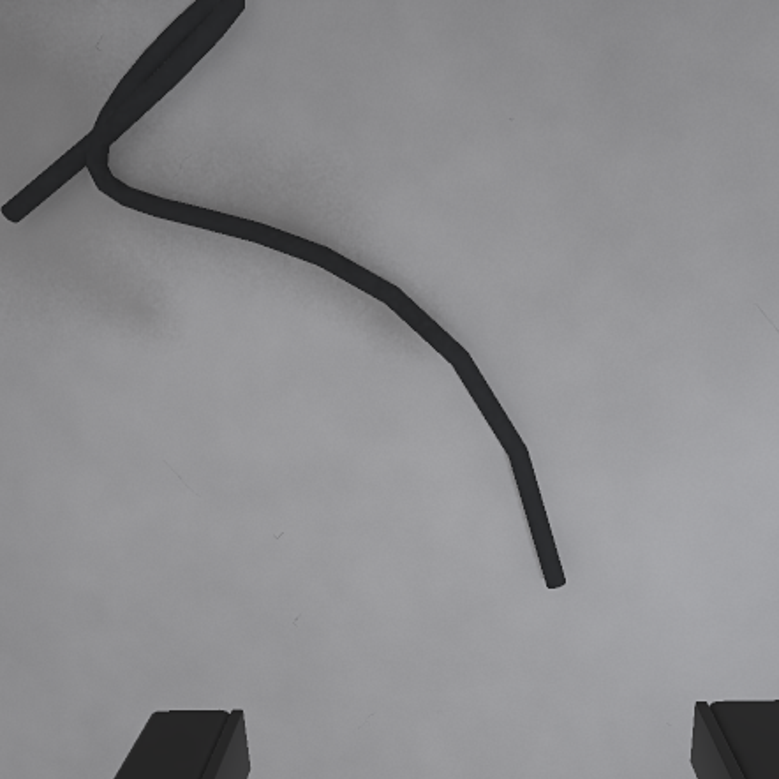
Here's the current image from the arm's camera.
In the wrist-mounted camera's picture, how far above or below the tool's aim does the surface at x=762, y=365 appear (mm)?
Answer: up: 25
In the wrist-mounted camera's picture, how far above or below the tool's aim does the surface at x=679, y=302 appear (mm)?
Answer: up: 42
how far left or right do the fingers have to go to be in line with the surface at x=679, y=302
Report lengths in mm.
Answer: right: 61
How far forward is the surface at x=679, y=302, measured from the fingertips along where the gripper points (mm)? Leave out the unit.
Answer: 124
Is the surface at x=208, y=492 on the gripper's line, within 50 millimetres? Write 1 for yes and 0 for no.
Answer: 0
